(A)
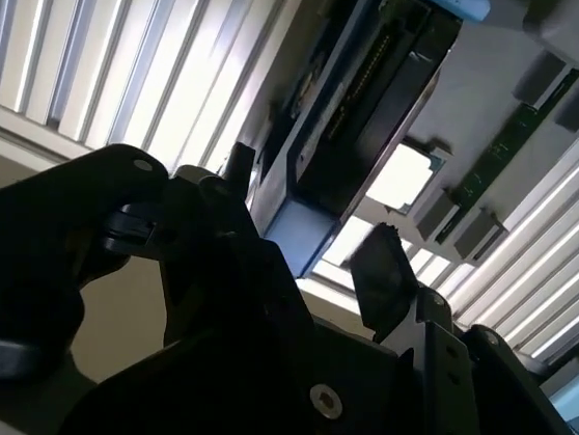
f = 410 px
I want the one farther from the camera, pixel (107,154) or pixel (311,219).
pixel (311,219)
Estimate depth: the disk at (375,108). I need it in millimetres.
120 mm
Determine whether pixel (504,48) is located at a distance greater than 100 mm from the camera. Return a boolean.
true
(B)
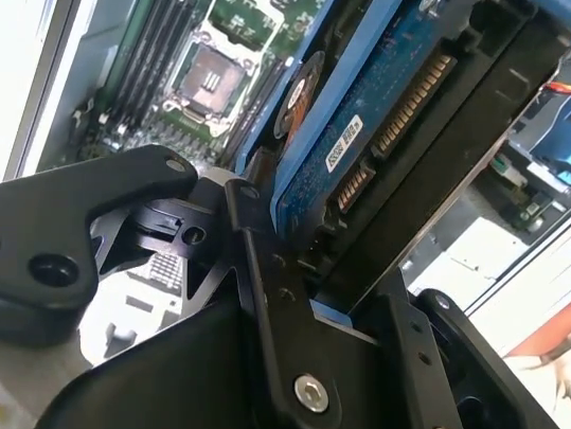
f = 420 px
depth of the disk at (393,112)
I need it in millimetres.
88 mm
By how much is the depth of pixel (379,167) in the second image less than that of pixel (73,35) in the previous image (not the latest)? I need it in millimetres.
163 mm
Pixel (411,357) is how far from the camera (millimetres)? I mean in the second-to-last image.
88 mm
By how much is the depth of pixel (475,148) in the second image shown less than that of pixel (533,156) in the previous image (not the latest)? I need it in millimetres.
199 mm
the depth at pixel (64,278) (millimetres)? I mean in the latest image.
67 mm
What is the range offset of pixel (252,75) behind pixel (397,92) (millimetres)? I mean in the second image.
339 mm
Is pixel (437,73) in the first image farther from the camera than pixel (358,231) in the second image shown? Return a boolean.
true
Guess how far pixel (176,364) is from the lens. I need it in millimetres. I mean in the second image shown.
65 mm
